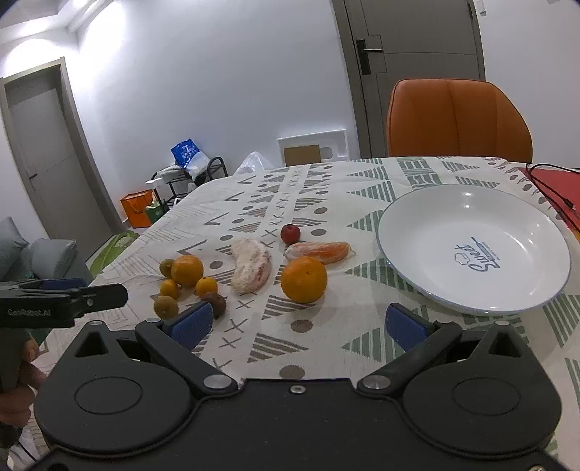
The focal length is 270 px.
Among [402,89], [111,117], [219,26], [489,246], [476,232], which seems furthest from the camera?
[111,117]

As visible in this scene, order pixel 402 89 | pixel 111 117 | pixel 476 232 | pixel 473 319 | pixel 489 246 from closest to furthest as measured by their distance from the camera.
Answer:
1. pixel 473 319
2. pixel 489 246
3. pixel 476 232
4. pixel 402 89
5. pixel 111 117

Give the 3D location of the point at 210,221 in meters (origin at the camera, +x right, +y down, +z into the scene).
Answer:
(-0.144, -0.030, 0.431)

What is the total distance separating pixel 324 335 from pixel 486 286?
0.505ft

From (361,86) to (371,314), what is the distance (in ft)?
5.222

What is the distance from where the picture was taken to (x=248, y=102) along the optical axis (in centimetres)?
164.0

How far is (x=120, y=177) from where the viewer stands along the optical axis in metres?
2.245

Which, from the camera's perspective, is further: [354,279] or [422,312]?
[354,279]

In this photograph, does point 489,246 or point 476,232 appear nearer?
point 489,246

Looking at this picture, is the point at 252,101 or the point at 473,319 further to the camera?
the point at 252,101

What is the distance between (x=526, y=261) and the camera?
20.2 cm

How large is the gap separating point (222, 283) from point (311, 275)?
0.117 meters

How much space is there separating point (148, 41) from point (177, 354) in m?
2.353

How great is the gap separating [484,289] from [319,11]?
5.660 ft

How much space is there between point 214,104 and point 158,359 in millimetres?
1977

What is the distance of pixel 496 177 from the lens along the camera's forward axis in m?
0.353

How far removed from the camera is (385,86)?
4.529ft

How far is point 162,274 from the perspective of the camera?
0.314 metres

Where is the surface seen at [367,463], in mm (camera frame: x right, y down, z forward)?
(12, 38, 33)

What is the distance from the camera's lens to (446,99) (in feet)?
2.064

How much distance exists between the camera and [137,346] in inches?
2.95

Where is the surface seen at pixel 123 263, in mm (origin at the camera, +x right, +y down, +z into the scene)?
(-286, 40, 376)

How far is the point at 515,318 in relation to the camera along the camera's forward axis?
0.548ft
